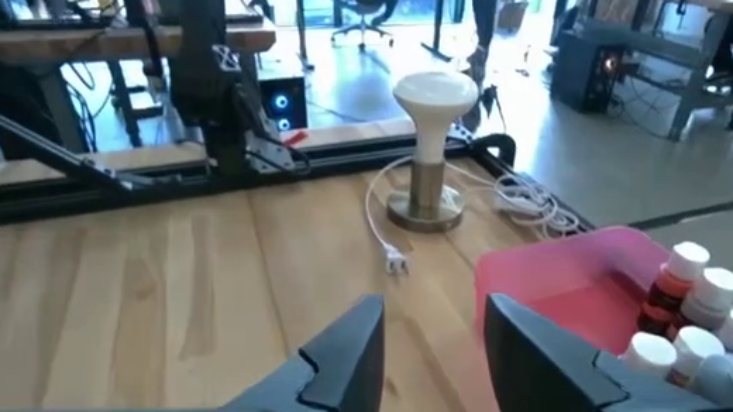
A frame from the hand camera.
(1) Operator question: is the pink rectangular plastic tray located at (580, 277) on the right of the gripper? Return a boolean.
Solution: true
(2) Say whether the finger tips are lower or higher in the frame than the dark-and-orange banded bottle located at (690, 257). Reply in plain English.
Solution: In the frame, the finger tips appear lower than the dark-and-orange banded bottle located at (690, 257).
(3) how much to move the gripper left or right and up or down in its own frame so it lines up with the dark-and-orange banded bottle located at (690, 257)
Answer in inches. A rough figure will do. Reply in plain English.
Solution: To line the gripper up with the dark-and-orange banded bottle located at (690, 257) in its own frame, it should move 9 inches to the right and 4 inches down.
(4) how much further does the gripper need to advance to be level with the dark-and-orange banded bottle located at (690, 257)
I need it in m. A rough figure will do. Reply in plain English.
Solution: Along the tool axis, the dark-and-orange banded bottle located at (690, 257) sits beyond the tool tip by 0.25 metres.
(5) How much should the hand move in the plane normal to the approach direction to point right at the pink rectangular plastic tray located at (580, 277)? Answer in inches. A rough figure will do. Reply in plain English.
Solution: To center the pink rectangular plastic tray located at (580, 277) on the tool axis, the gripper moves 7 inches to the right and 6 inches down.
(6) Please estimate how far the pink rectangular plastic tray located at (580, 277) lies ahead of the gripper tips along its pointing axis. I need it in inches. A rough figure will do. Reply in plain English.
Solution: Along where the gripper points, the separation between its tips and the pink rectangular plastic tray located at (580, 277) is 13 inches.
